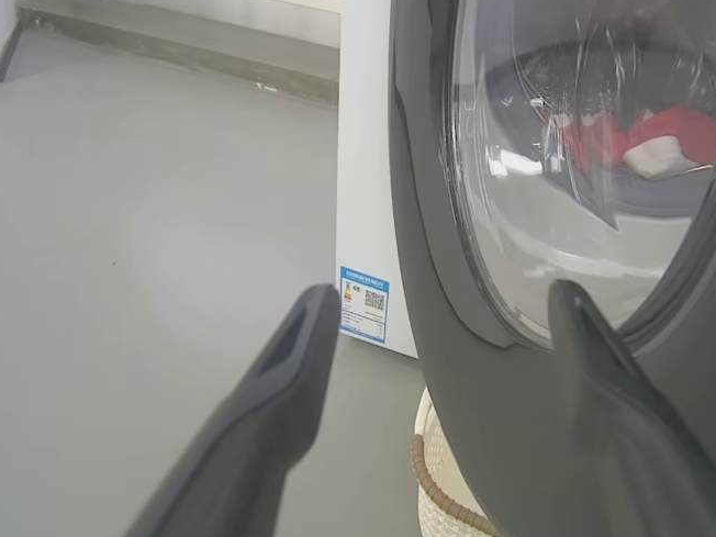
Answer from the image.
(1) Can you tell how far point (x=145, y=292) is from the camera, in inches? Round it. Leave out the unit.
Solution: 35
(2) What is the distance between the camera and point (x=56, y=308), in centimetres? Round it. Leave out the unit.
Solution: 85
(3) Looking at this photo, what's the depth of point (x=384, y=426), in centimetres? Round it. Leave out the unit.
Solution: 69
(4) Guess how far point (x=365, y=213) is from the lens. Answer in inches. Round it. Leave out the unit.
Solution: 25
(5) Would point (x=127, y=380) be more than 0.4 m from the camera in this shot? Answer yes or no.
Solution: yes
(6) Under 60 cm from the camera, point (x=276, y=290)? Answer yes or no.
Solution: no
